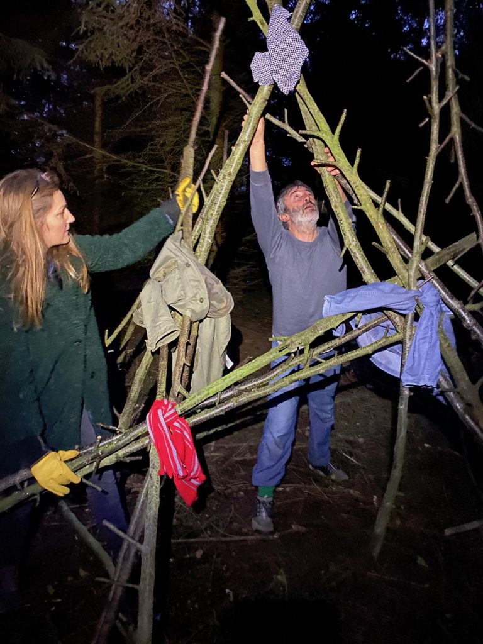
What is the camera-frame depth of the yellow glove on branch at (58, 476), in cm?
194.2
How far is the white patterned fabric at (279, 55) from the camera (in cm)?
167.9
